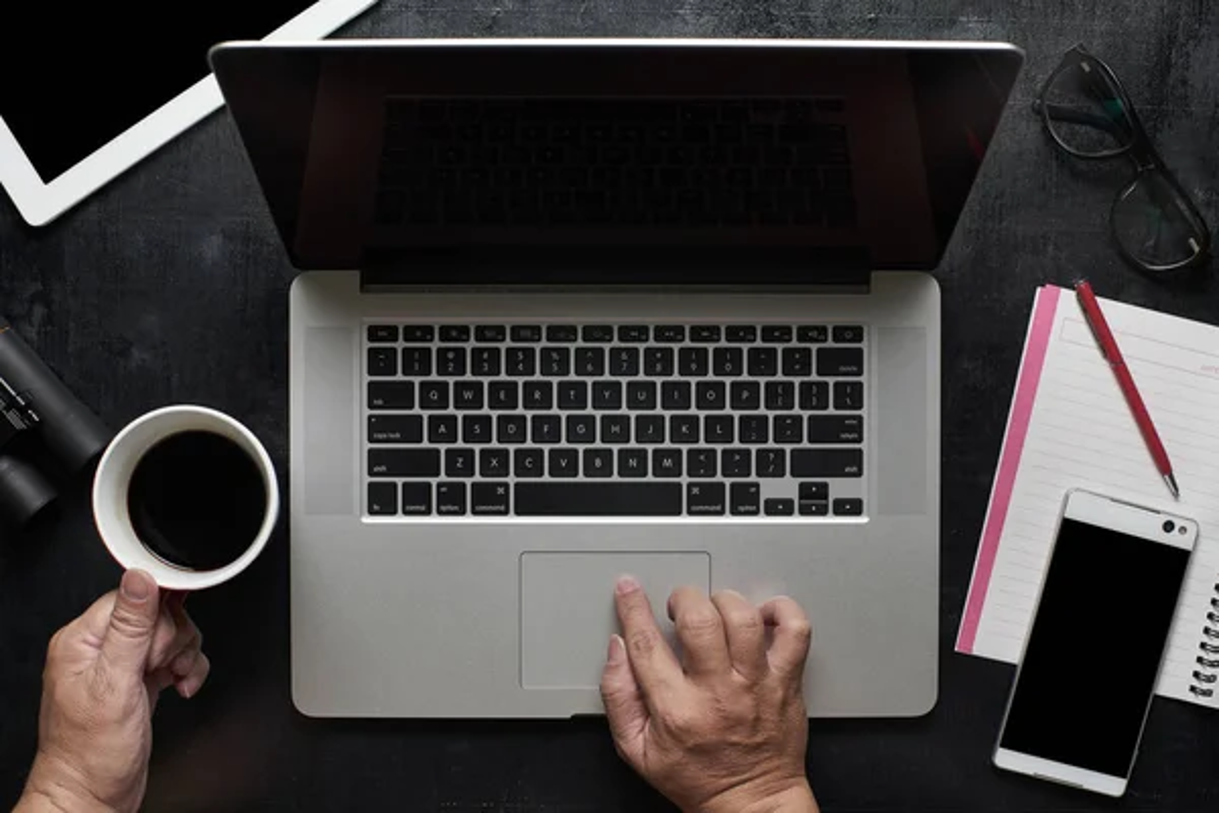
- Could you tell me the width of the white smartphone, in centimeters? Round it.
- ~7 centimetres
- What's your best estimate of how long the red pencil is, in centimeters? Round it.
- ~13 centimetres
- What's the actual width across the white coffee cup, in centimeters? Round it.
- ~9 centimetres
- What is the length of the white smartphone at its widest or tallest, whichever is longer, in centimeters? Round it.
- ~16 centimetres
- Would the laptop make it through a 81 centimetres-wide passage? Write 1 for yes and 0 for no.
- 1
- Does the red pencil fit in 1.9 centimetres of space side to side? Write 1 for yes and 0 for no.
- 1
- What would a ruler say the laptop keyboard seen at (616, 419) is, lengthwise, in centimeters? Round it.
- ~27 centimetres
